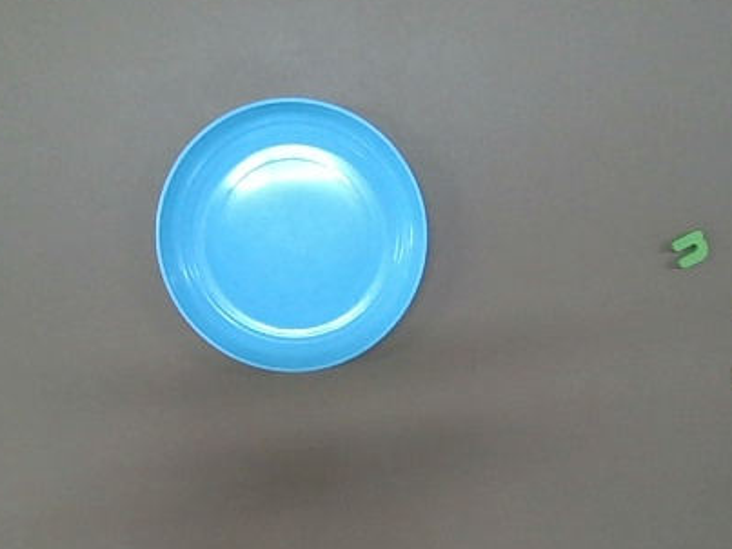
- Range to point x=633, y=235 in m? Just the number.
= 0.552
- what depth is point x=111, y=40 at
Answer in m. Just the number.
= 0.518
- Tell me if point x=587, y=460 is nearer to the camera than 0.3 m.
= no
